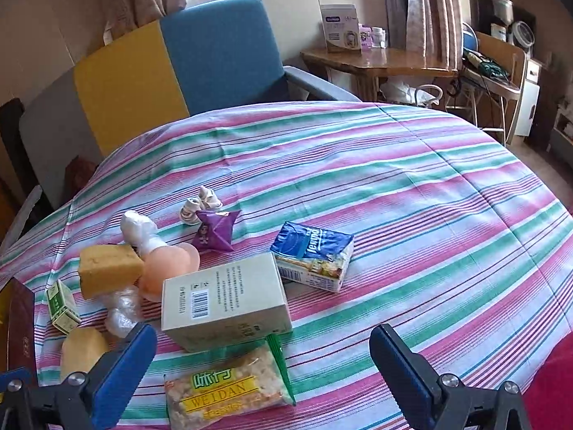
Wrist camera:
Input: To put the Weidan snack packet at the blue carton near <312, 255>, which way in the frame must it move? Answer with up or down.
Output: up
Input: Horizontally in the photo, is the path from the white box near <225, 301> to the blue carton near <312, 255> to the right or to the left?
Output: right
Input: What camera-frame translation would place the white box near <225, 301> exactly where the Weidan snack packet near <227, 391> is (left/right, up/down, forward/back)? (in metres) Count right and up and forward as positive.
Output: (0.002, -0.065, -0.021)
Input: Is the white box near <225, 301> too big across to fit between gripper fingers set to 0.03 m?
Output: Yes.
